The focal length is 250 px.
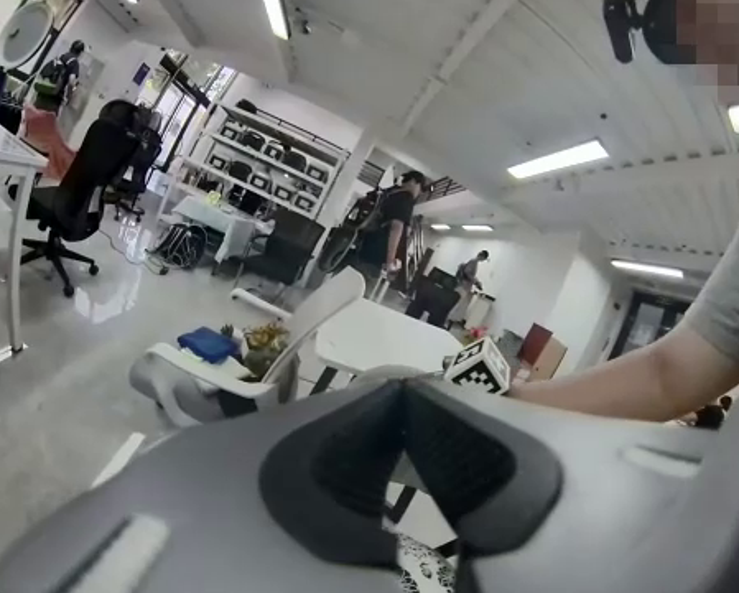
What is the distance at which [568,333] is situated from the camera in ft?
11.525

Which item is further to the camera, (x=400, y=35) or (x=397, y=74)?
(x=397, y=74)

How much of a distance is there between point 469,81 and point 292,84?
2.681 m

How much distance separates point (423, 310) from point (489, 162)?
237.4 centimetres

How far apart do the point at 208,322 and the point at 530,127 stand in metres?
3.464

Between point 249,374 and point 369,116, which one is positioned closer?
point 249,374

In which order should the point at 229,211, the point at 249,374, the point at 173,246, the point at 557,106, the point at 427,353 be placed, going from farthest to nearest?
the point at 229,211, the point at 173,246, the point at 557,106, the point at 427,353, the point at 249,374

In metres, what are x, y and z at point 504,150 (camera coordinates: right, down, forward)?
(1.710, -1.834, 2.538)

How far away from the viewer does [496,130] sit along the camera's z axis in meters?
2.248

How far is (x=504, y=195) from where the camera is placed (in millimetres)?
3511

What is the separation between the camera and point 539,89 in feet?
4.526

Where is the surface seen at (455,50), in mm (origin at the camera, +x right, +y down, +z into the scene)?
(636, -1914, 1302)

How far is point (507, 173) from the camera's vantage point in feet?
9.898

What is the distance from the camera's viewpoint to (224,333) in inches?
33.60

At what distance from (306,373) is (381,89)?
3318mm

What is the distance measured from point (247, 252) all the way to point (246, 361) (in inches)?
64.62

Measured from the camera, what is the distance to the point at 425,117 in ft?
8.907

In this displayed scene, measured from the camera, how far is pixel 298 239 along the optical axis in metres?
2.427

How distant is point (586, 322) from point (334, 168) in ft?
16.094

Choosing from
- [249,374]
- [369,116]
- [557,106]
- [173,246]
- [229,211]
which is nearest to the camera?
[249,374]

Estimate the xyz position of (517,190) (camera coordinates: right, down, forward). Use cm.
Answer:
(229.5, -161.2, 321.3)

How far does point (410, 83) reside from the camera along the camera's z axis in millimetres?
2149
